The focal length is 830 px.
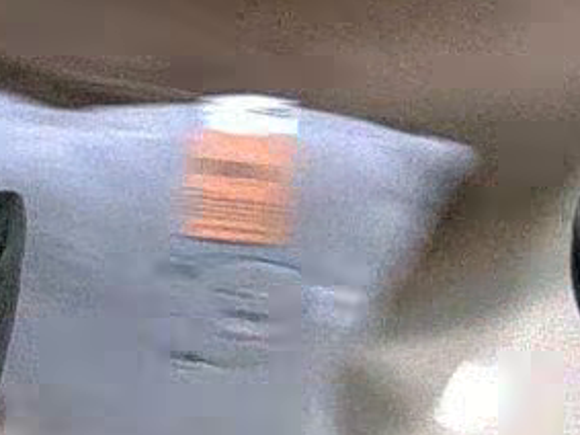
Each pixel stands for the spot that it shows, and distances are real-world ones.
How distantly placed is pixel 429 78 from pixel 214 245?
165 millimetres

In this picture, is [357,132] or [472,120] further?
[472,120]

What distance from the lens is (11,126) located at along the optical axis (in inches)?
15.31

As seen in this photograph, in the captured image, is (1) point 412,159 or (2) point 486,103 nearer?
(1) point 412,159

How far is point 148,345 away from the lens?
0.416m

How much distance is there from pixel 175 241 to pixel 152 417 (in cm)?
12.5

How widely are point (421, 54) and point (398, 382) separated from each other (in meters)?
0.369

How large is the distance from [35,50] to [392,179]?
0.677ft

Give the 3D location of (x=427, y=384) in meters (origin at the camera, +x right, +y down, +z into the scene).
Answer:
(0.118, 0.145, 0.752)

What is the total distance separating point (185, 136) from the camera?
38.3 cm

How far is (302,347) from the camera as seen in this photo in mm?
428

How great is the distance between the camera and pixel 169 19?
445 millimetres

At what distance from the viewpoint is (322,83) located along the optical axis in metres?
0.448

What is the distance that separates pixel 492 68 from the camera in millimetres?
477

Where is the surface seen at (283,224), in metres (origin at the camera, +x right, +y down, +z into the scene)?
(-0.004, 0.003, 0.383)

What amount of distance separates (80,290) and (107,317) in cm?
1.9

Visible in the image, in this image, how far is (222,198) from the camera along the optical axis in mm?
378

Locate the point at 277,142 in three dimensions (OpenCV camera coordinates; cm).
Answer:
(-0.6, -3.4, 38.2)

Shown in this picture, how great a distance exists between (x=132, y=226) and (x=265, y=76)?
0.116 meters

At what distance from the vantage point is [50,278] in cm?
39.9

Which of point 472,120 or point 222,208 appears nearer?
point 222,208
